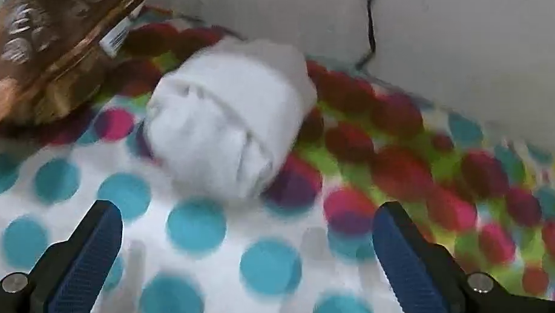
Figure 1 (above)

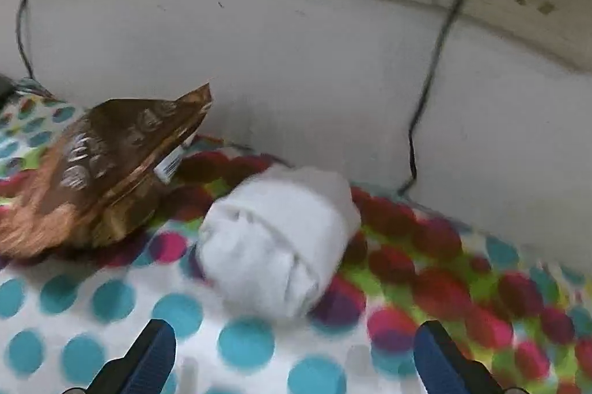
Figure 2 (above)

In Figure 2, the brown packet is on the left.
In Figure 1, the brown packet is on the left.
